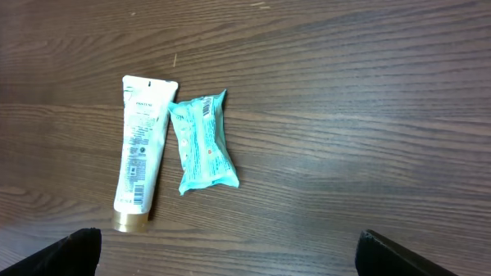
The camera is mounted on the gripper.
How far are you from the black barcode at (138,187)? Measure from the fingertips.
10.9 inches
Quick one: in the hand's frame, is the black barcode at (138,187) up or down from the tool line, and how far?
down: 4.8 inches
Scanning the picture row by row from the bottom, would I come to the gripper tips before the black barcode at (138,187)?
yes
